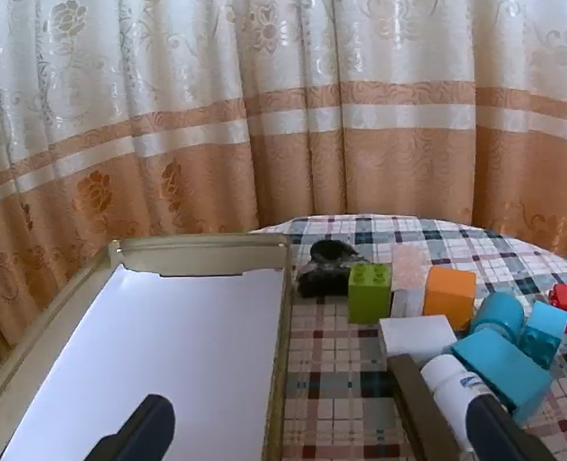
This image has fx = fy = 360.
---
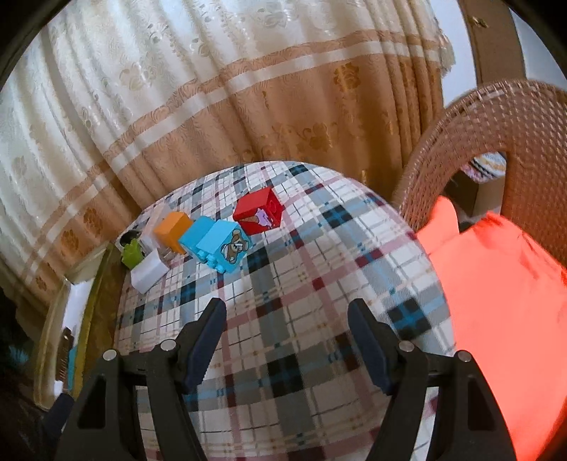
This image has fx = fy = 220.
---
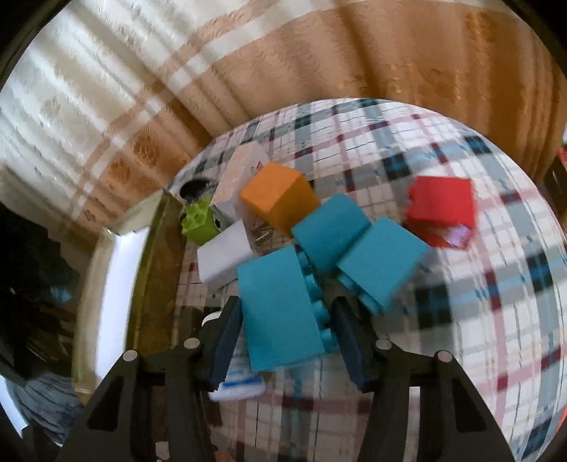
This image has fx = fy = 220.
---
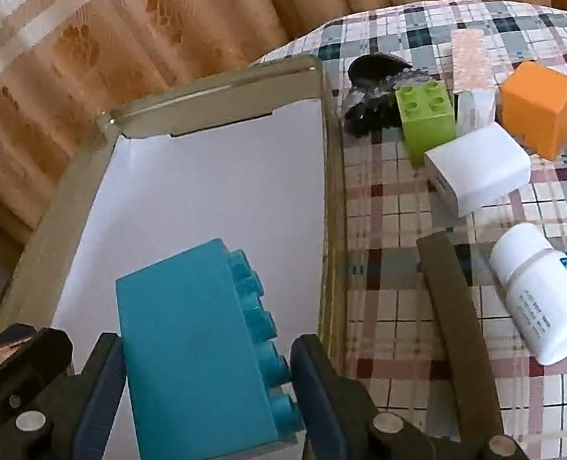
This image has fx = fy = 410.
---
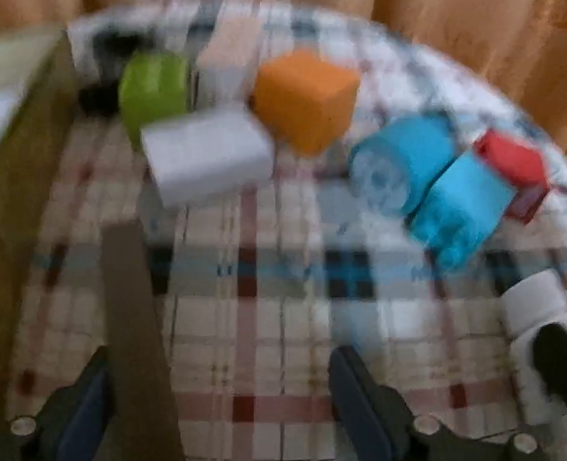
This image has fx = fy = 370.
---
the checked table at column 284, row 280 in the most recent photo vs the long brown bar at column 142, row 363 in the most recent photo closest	the long brown bar
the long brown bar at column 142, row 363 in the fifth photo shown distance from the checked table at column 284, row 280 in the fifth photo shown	6.5cm
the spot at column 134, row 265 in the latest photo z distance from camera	11.6cm
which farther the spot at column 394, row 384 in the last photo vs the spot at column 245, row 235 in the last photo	the spot at column 245, row 235 in the last photo
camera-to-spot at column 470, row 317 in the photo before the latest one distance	15.3cm
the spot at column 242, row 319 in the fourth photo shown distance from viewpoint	10.6cm
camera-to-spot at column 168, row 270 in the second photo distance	23.7cm
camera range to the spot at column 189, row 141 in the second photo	38.4cm
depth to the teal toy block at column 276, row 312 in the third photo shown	10.5cm
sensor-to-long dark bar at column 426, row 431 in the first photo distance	14.9cm
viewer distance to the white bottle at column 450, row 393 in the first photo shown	16.0cm
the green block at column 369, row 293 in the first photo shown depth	26.4cm
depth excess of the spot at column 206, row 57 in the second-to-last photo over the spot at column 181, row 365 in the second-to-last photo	40.9cm
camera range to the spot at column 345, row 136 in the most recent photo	19.9cm
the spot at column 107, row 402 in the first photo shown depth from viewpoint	20.2cm
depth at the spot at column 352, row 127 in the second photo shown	52.9cm
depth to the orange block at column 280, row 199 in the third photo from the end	14.1cm
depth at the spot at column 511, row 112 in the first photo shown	41.0cm
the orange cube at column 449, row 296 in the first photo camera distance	23.9cm
